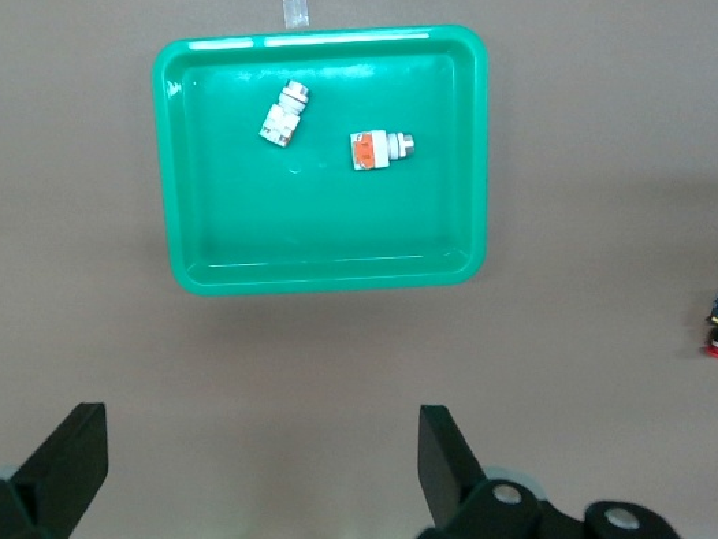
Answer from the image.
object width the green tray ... 33 centimeters
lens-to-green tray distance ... 57 centimeters
